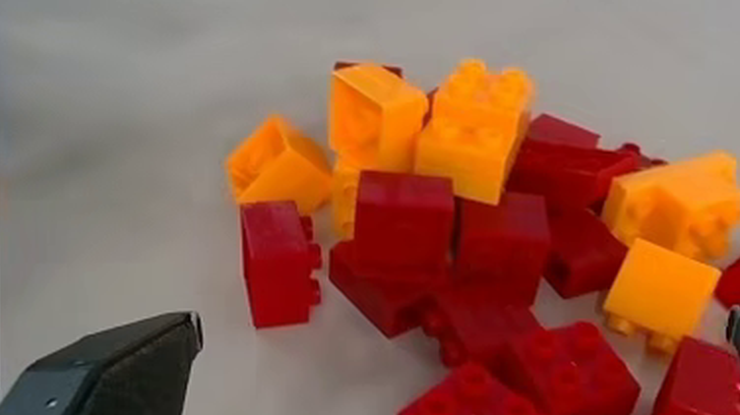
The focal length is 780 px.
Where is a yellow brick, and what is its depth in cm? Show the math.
Pixel: (276, 166)
Opposite edges: (245, 140), (314, 210)
Size in the image = sqrt((314 - 245)**2 + (210 - 140)**2) = 98 px
Real size ~ 4.1 cm
Distance = focal length * real size / size in the image = 780 * 4.1 / 98 = 32.6 cm
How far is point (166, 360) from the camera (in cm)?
8.9
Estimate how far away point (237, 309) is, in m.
0.271
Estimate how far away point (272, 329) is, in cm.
26.6
